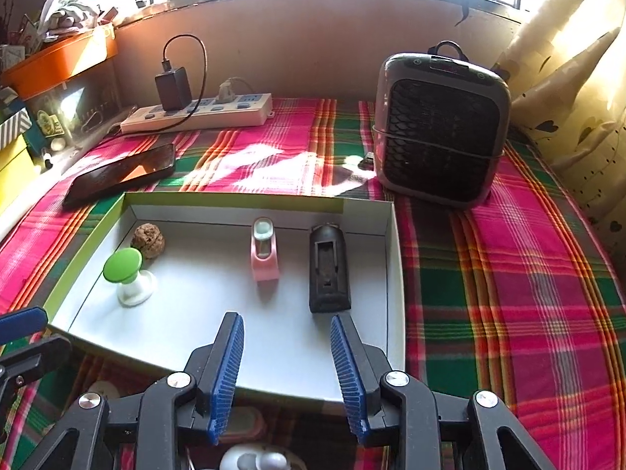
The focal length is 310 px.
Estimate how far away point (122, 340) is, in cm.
19.2
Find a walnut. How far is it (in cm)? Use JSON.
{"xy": [148, 238], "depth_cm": 22.8}
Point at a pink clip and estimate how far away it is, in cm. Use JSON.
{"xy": [264, 253], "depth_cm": 21.5}
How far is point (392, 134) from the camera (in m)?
0.235
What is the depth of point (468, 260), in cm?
21.8
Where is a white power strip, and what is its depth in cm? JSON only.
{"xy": [198, 112], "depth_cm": 41.5}
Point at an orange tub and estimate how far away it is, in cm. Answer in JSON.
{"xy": [58, 58], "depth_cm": 34.9}
